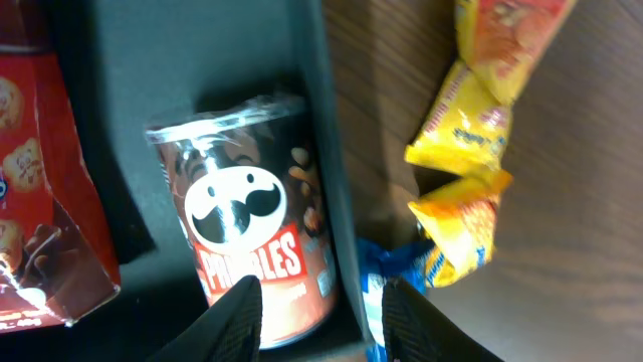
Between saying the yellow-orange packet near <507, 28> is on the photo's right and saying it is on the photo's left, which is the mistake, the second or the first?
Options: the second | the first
the second
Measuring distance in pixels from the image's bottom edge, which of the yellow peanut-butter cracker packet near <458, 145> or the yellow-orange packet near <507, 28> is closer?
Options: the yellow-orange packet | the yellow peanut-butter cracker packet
the yellow peanut-butter cracker packet
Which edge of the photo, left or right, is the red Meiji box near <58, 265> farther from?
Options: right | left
right
